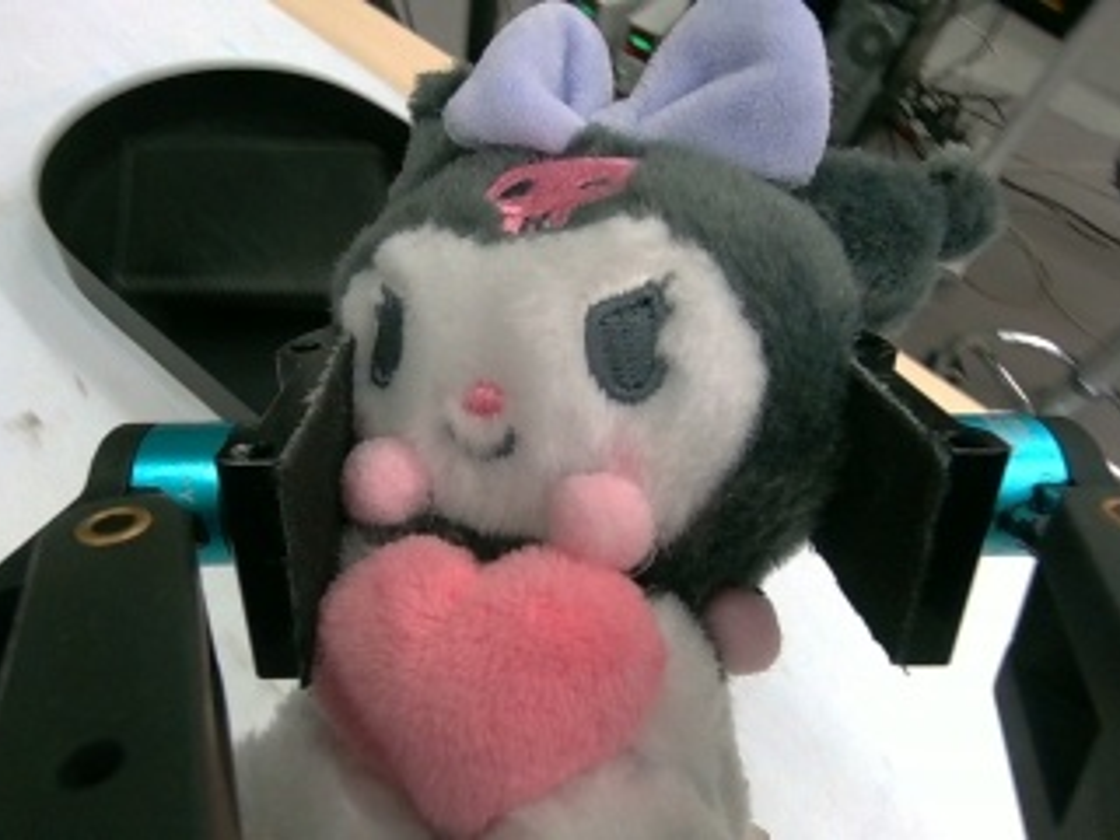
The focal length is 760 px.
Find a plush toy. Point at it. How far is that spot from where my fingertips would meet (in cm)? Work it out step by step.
Where the fingertips would meet: at (577, 463), depth ≈ 11.2 cm
Plush toy: at (624, 271), depth ≈ 8.8 cm
Forward = object depth − fingertip depth = 8.8 − 11.2 = -2.4 cm
Right of the fingertips ≈ 0.4 cm
Down from the fingertips ≈ -2.4 cm
Straight-line distance = √(forward² + right² + down²) = √((-2.4)² + 0.4² + (-2.4)²) = 3.4 cm
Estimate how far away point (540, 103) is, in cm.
10.8
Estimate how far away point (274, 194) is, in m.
0.32
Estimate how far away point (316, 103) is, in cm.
37.1
